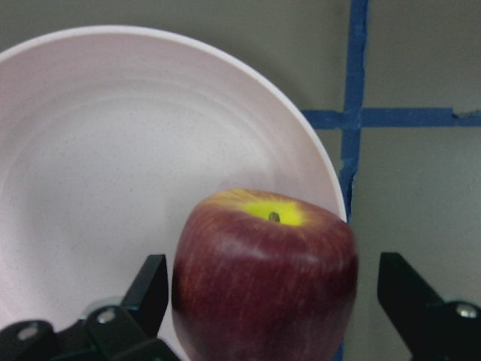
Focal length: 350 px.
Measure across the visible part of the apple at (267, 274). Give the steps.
Physical size: about 6.7 cm
Opposite edges: (173, 274), (356, 274)
Size in the image = 356 - 173 = 183 px
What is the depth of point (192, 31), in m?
0.16
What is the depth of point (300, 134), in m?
0.15
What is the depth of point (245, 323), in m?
0.11
